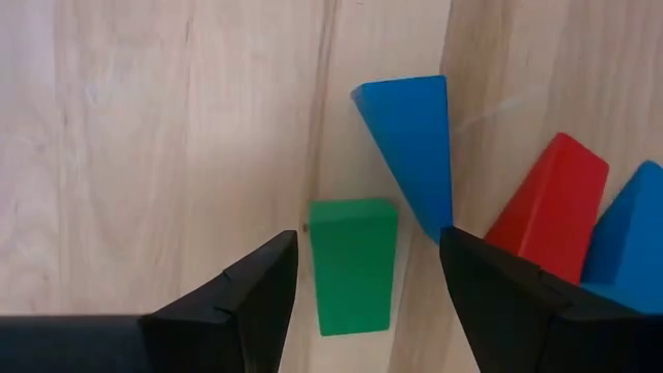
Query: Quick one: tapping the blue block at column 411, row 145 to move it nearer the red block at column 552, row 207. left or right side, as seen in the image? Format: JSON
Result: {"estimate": "left"}
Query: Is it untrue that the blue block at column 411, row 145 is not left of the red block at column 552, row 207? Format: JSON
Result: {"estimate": "yes"}
